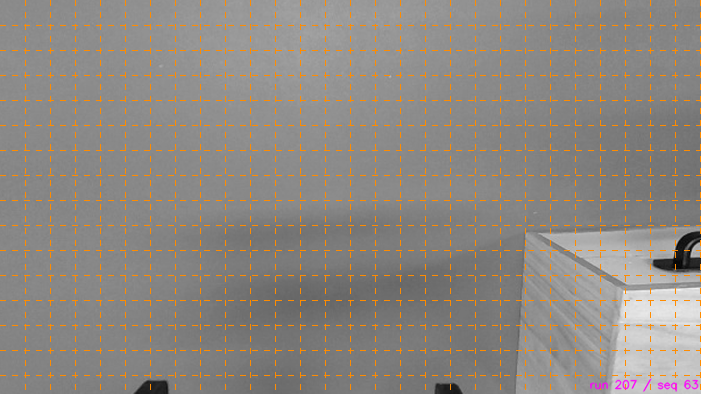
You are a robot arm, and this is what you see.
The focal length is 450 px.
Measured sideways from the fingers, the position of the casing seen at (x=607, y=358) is 10.6 inches right.
